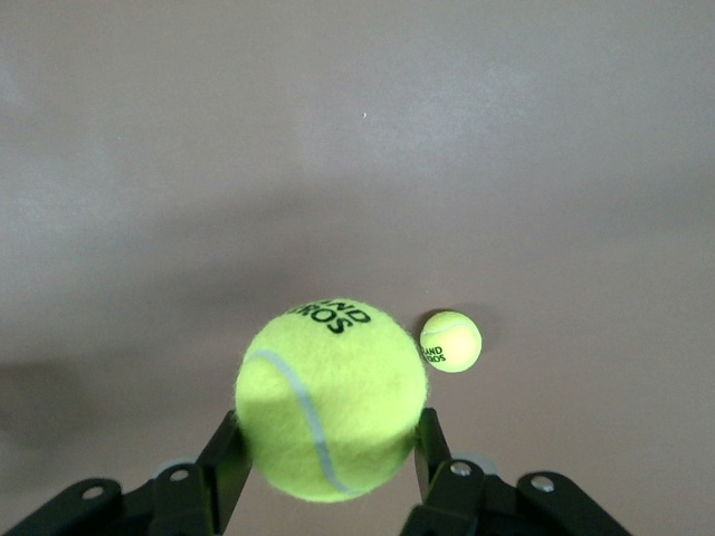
estimated depth of the tennis ball near (x=332, y=400): 13 cm
the spot at pixel (x=629, y=457) range from camera: 57 cm
the spot at pixel (x=546, y=247) ↔ the tennis ball near (x=332, y=400) distance: 43 cm
the spot at pixel (x=326, y=412) z-depth: 13 cm
the spot at pixel (x=664, y=115) distance from the spot at pixel (x=431, y=462): 51 cm
